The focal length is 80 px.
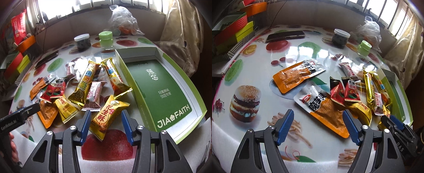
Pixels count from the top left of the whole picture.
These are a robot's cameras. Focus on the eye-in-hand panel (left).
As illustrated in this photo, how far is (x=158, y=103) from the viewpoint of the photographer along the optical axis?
0.434 feet

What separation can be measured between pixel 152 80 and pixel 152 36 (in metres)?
0.584

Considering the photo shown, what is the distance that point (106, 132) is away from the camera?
4.77 inches

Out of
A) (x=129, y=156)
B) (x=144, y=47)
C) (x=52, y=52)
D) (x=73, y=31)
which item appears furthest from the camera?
(x=73, y=31)

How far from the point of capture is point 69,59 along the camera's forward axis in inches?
11.23

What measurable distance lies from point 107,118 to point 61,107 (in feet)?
0.288

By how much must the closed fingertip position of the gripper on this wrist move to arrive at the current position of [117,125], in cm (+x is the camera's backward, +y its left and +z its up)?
(0.3, -1.8, -2.1)

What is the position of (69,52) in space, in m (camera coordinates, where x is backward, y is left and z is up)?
(-0.332, 0.172, 0.182)

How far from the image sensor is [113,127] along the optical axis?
0.408 feet

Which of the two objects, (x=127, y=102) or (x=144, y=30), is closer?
(x=127, y=102)

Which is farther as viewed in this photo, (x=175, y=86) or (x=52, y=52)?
(x=52, y=52)

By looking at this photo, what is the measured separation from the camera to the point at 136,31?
0.331 m

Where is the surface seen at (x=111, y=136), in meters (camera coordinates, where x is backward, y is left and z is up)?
(-0.116, -0.009, -0.073)

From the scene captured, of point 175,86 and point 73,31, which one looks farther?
point 73,31

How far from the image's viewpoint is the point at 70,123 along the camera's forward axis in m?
0.135

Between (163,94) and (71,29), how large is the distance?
0.655 metres

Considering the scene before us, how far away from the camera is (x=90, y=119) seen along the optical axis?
0.106 meters

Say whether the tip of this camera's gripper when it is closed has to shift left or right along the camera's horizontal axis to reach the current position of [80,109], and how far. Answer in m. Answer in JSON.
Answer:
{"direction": "left", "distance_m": 0.051}

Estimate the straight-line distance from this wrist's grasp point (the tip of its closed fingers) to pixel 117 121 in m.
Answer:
0.024

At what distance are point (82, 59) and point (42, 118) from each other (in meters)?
0.224

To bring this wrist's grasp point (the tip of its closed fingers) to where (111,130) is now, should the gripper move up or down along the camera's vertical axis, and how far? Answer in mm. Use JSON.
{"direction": "down", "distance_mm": 28}

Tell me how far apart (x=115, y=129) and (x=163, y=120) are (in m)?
0.088

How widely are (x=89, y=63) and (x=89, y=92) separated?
9.3 cm

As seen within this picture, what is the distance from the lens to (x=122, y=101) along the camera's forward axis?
0.494ft

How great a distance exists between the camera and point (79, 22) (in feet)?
1.327

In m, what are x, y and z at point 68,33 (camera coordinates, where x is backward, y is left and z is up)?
(-0.454, 0.276, 0.421)

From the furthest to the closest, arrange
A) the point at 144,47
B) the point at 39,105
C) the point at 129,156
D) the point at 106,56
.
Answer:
the point at 106,56 > the point at 144,47 > the point at 39,105 > the point at 129,156
